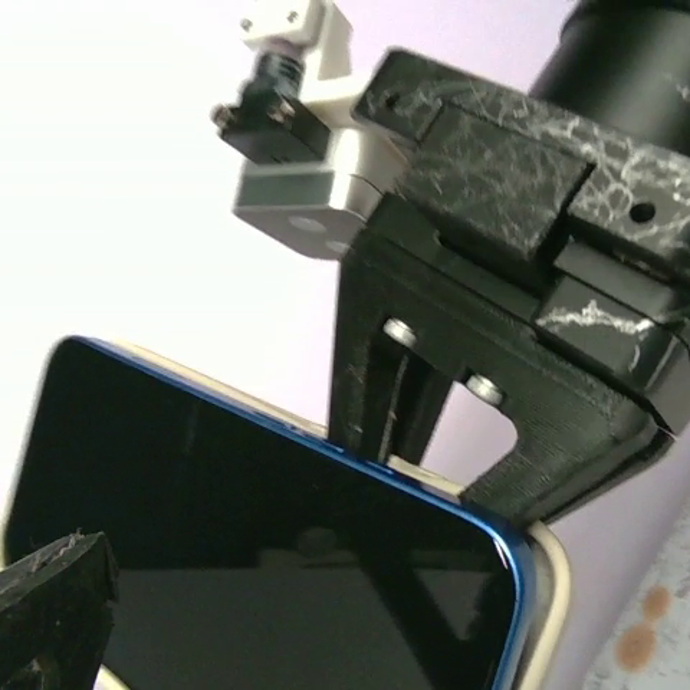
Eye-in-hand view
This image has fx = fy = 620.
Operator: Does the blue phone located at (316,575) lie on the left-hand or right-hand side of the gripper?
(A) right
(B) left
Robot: B
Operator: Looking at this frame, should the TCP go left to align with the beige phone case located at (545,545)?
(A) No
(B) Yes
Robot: A
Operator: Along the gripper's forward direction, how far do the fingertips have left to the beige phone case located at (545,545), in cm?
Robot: 1.7 centimeters
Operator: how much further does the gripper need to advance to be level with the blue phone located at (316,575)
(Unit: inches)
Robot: 0.7 inches
